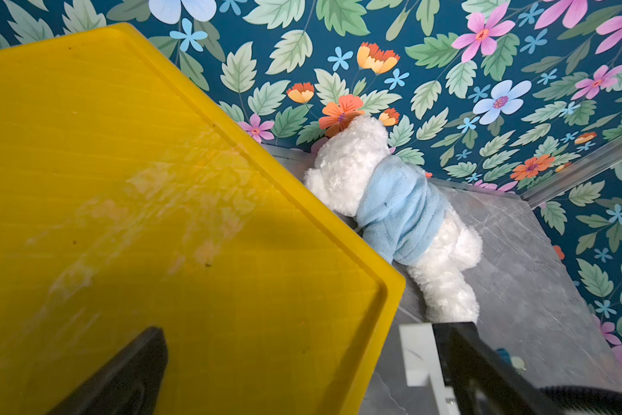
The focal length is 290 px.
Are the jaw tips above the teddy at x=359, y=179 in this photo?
No.
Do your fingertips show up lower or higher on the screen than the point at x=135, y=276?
Lower.
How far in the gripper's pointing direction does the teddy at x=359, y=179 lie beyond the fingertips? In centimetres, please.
Approx. 27.4 centimetres.
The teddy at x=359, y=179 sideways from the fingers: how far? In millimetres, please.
61 millimetres to the right.
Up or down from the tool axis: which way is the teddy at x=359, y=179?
Down.
